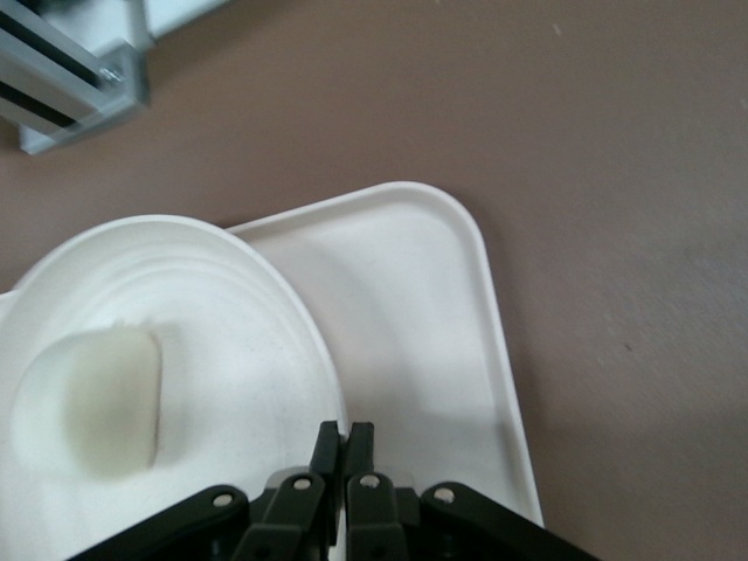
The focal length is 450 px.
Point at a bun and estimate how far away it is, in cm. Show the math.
Location: (88, 399)
Endpoints: (82, 480), (90, 331)
Apparent size = √((90 − 82)² + (480 − 331)²) = 149 px
True size ≈ 5.8 cm
Distance from the camera = focal length × true size ÷ apparent size = 450 × 5.8 ÷ 149 = 17.5 cm
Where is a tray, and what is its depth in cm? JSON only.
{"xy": [433, 304], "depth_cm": 17.1}
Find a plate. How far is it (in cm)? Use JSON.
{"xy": [235, 339], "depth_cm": 19.1}
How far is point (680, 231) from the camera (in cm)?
15.6
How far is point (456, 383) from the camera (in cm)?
16.3
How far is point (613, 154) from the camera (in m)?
0.17
